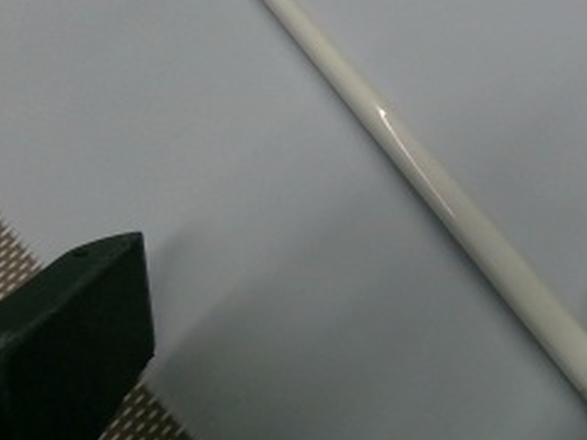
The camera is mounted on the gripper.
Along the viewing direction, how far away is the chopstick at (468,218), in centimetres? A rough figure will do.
The chopstick at (468,218) sits about 11 centimetres away.
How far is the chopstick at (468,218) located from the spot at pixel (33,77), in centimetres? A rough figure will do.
My estimate is 12 centimetres.
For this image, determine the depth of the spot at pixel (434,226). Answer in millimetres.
109 millimetres from the camera.
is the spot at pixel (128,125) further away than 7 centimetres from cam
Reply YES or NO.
YES
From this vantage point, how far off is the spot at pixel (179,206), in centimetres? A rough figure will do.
I'd estimate 12 centimetres.
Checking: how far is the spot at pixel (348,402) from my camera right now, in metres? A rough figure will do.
The depth is 0.10 metres.
